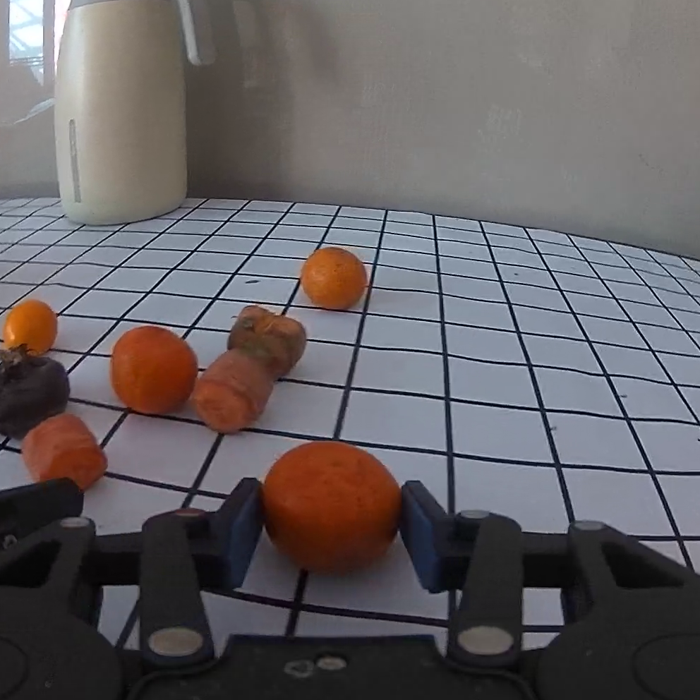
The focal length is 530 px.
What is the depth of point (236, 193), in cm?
57.3
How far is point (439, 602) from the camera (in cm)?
15.3
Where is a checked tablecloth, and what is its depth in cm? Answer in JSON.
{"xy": [593, 346], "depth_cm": 30.1}
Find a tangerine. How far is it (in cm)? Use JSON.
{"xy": [332, 506], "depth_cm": 12.4}
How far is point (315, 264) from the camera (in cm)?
31.3
